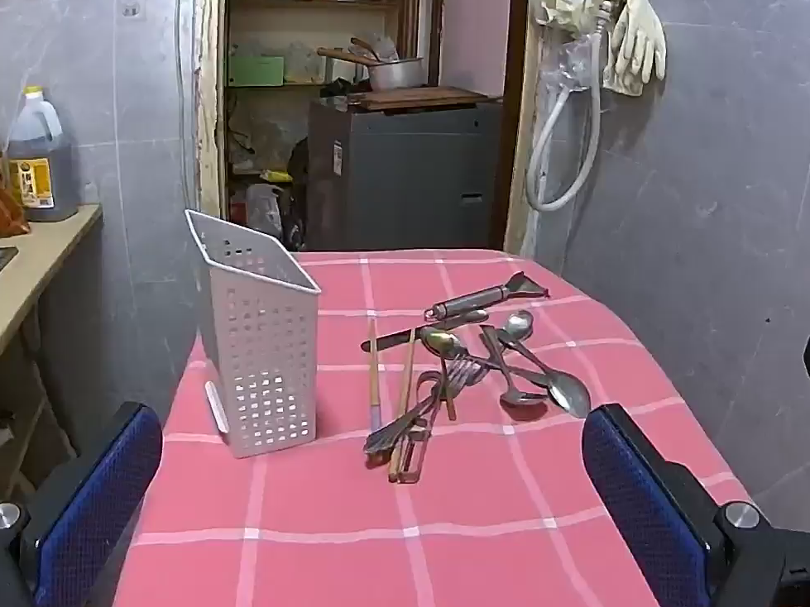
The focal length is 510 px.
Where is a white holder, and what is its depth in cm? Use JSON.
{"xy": [264, 338], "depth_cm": 33.1}
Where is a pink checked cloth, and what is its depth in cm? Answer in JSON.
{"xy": [347, 578], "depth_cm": 26.1}
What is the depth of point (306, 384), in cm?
36.4
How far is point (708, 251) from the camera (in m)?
0.753
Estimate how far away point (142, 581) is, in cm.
24.1
